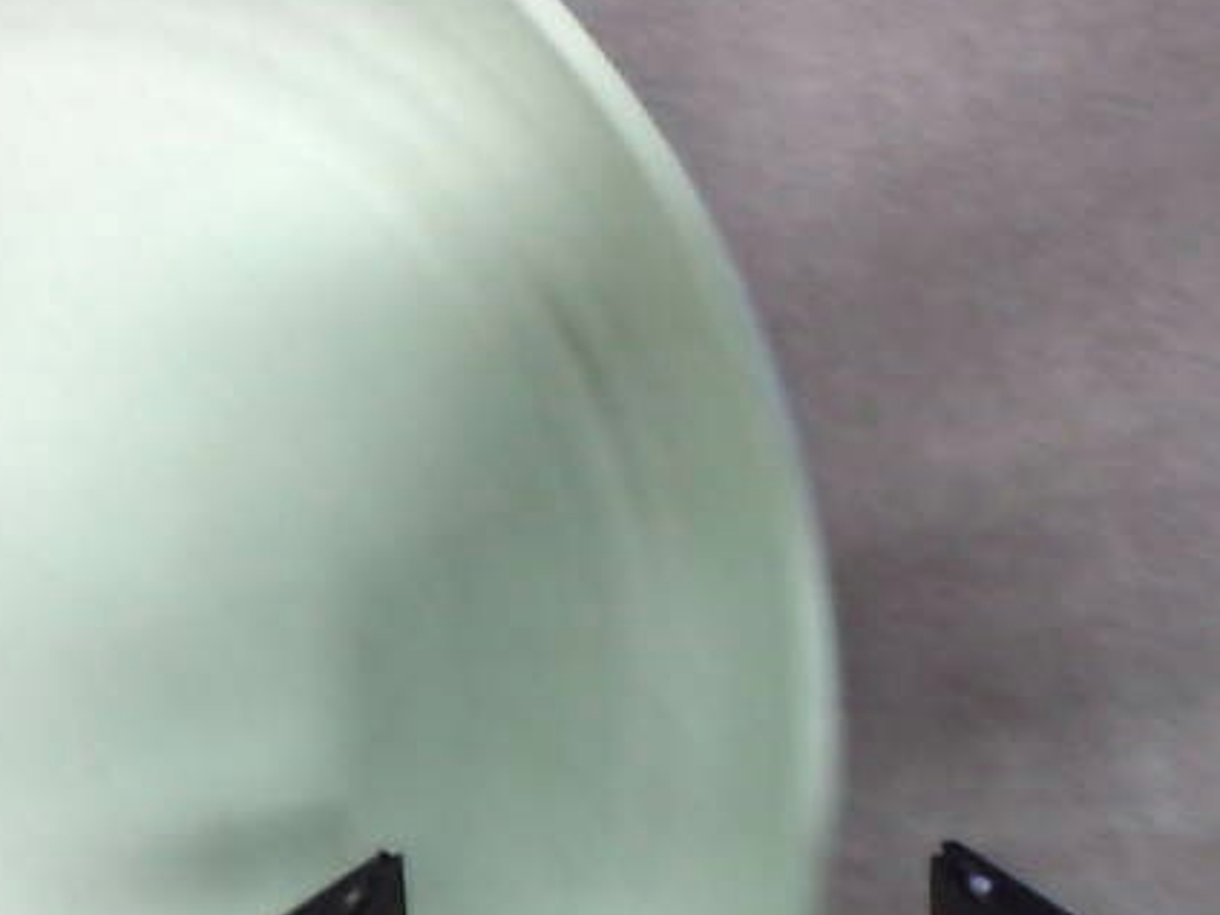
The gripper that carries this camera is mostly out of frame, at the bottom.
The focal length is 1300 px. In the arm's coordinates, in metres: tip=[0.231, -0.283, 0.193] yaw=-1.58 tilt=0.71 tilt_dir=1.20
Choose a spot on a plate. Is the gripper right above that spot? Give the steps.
Plate: at (162, 513)
Going straight down, the gripper lands at: (808, 835)
Error right in the image ≈ -0.081 m
Error up in the image ≈ 0.037 m
Image right, in the arm's axes = (cos(yaw), sin(yaw)) = (cos(-1.58), sin(-1.58)) = (-0.009, -1.000)
Image up, in the arm's axes = (-sin(yaw), cos(yaw)) = (1.000, -0.009)
Move = error right × image right + error up × image up = -0.081 × (-0.009, -1.000) + 0.037 × (1.000, -0.009) = (0.038, 0.081) m
Goal = tip + move = (0.231, -0.283) + (0.038, 0.081) = (0.269, -0.202) m
Length of the move = √(0.038² + 0.081²) = 0.089 m
Lined up (within 0.02 m)? 0.089 ≥ 0.02, so no
